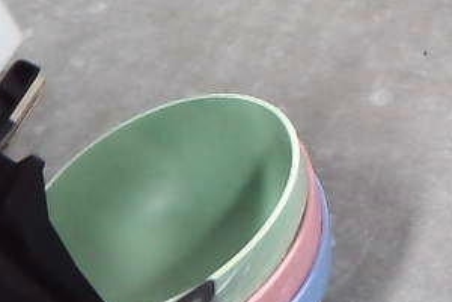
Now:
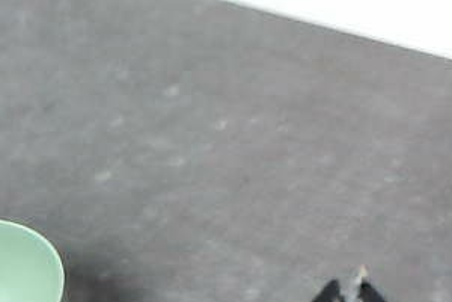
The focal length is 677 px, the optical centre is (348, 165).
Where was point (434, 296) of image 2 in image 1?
[373, 96]
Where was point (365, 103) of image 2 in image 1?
out of view
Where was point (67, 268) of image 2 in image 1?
hidden
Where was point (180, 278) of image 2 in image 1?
[115, 121]
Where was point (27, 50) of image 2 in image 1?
out of view
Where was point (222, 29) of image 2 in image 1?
out of view
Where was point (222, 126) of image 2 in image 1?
out of view
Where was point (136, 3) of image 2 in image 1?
out of view
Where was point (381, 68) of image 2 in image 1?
out of view
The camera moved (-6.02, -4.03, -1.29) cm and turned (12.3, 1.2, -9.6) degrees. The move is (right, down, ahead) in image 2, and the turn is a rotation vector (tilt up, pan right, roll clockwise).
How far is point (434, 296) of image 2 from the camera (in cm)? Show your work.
Same point in image 1: (373, 96)
Lens distortion: small
Corrected for the turn = (373, 96) rotated by (-12.3, -1.2, 9.6) degrees = (358, 245)
Disparity in x = 358 − 434 = -76 px
Pixels from centre = 358 − 348 = 10 px
Depth = (focal length × move right − pixels from centre × move ahead) / disparity = (677 × (-6.02) − 10 × (-1.29)) / (-76) = (-4075.54 − (-12.9)) / (-76) = -4062.64 / (-76) = 53.5 cm
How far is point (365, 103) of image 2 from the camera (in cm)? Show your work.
Same point in image 1: out of view, so can't triangulate
Estimated depth ≈ 71.9 cm
